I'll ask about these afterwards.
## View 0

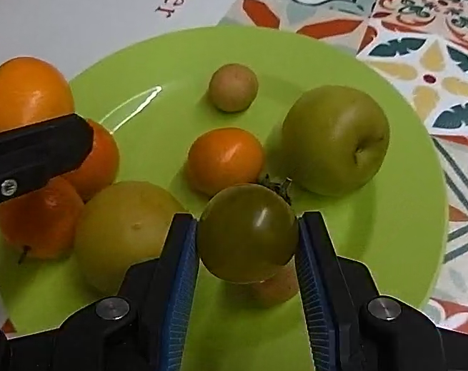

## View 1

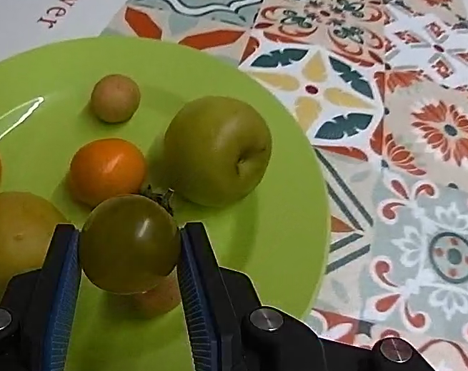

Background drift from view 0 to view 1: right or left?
left

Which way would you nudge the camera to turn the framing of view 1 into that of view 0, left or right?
left

